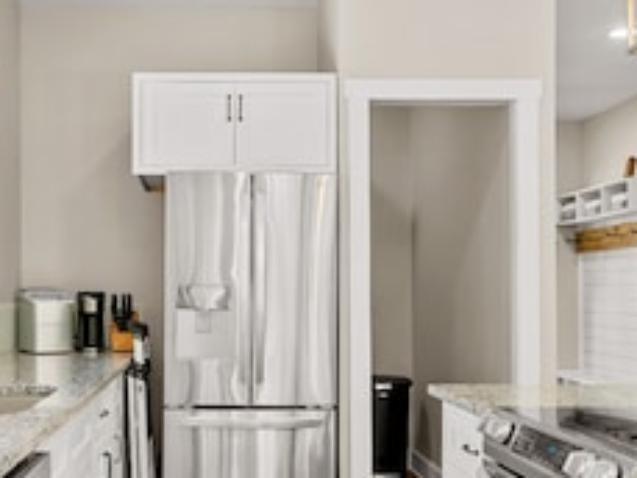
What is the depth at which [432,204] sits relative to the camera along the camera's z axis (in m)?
5.39

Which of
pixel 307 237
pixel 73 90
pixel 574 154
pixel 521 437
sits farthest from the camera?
pixel 574 154

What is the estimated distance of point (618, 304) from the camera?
7.32 meters

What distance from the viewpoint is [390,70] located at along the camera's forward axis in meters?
4.00

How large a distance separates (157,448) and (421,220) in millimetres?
2123

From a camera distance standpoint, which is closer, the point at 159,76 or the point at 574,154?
the point at 159,76

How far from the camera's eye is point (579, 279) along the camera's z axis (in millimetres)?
8016

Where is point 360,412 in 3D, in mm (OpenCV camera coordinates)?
(173, 770, 3912)

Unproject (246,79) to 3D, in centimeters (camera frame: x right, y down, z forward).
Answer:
(-33, -69, 388)

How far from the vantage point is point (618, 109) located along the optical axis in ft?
24.4

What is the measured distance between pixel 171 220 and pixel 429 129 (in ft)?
7.30

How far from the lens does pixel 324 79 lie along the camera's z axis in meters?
3.92

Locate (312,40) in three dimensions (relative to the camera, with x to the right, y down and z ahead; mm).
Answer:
(-47, -1048, 4786)

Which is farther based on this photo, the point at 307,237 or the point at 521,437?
the point at 307,237

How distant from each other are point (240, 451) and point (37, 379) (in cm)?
108

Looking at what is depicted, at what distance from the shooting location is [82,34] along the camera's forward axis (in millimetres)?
4621

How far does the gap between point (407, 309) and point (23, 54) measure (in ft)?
8.86

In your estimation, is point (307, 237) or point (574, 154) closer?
point (307, 237)

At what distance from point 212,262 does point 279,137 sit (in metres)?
0.62

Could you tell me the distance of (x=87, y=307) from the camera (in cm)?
421

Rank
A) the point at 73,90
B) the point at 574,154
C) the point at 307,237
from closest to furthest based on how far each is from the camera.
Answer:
the point at 307,237
the point at 73,90
the point at 574,154

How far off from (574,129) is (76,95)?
5095mm

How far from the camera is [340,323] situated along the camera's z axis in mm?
3938
